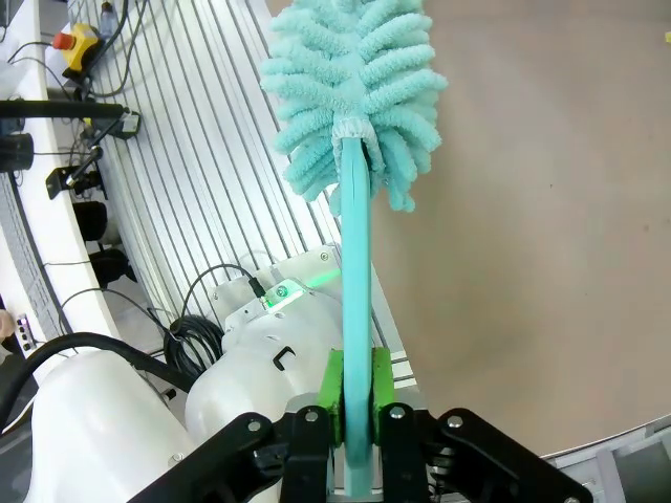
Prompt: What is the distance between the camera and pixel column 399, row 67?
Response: The camera is 11.4 centimetres from pixel column 399, row 67.

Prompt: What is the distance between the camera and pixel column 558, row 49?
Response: The camera is 25.1 centimetres from pixel column 558, row 49.

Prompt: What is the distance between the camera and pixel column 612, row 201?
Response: The camera is 26.7 centimetres from pixel column 612, row 201.

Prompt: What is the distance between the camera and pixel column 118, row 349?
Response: The camera is 37.8 centimetres from pixel column 118, row 349.

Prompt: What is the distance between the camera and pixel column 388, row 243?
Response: The camera is 34.9 centimetres from pixel column 388, row 243.

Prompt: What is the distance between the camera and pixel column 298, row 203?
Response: The camera is 52.2 centimetres from pixel column 298, row 203.

